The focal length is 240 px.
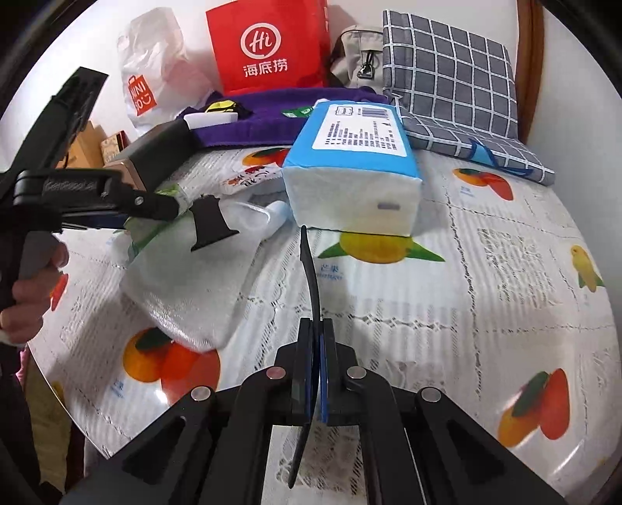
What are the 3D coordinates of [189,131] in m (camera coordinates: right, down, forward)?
(-0.184, -0.195, 0.275)

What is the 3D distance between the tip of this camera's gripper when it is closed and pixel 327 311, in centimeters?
1.4

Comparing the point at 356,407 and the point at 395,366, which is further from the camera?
the point at 395,366

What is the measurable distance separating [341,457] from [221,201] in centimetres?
19.0

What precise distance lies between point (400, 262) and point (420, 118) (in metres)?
0.285

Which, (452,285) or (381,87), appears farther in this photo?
(381,87)

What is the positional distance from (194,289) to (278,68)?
17.84 inches

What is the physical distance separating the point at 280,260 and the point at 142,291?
103 millimetres

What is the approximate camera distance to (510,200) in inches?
7.72

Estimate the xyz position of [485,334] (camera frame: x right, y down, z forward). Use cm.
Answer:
(10.5, 4.4, 11.7)

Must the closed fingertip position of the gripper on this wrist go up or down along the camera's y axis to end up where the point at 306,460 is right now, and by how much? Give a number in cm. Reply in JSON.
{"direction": "down", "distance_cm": 5.8}

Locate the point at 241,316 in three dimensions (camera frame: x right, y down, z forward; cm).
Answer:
(-4.5, 3.2, 14.0)

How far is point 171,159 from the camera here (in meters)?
0.264

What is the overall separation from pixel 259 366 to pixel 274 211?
0.108m

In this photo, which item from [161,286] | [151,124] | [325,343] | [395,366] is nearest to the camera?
[325,343]

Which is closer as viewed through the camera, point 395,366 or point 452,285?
point 395,366

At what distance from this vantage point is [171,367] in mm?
120

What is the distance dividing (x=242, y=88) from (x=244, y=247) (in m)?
0.458

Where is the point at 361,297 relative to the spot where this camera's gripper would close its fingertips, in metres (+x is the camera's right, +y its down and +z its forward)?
(0.027, -0.017, 0.013)

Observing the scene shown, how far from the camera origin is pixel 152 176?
0.241 m

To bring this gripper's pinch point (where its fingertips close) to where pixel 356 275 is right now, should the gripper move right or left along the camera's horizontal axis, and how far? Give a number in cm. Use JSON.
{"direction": "right", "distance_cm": 2.5}

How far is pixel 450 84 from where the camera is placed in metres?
0.270

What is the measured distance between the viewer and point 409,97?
30.0 centimetres

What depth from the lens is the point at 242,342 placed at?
130 millimetres

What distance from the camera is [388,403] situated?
5.7 centimetres

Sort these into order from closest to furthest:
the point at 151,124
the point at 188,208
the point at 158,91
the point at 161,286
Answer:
1. the point at 161,286
2. the point at 188,208
3. the point at 158,91
4. the point at 151,124

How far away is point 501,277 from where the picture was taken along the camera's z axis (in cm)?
14.0
